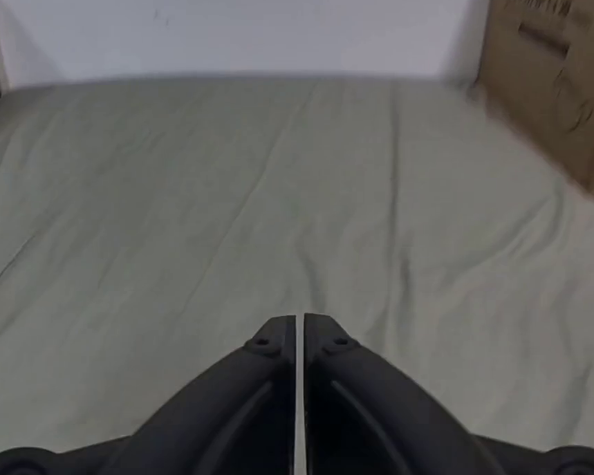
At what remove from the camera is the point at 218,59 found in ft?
3.265

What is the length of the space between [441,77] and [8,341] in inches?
46.14

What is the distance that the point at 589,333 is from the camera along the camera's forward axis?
385 mm

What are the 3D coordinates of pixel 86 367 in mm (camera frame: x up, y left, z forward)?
(-142, 212, 360)

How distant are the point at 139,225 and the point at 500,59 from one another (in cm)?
95.6

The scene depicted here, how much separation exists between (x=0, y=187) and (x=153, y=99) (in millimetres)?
434

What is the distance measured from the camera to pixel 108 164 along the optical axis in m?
0.646

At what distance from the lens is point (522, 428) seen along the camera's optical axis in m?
0.316

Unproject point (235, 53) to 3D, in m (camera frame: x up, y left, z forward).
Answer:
(0.500, 0.172, 0.985)

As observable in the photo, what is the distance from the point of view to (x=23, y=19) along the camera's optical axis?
2.842ft

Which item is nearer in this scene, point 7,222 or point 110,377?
point 110,377

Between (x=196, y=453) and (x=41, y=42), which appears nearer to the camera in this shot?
(x=196, y=453)

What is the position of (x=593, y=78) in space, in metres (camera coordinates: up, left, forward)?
(0.262, -0.551, 0.544)

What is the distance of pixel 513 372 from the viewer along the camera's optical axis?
1.188ft

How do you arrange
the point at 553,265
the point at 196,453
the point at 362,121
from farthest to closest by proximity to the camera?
the point at 362,121, the point at 553,265, the point at 196,453

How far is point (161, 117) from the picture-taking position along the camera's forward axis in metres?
0.790

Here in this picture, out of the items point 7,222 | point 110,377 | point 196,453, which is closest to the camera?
point 196,453

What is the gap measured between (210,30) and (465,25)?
0.725 m

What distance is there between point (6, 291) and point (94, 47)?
0.847 metres

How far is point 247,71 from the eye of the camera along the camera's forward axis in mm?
1024

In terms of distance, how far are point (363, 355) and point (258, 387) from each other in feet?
0.082

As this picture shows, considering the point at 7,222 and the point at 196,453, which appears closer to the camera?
the point at 196,453

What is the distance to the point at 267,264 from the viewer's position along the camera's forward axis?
0.483 m
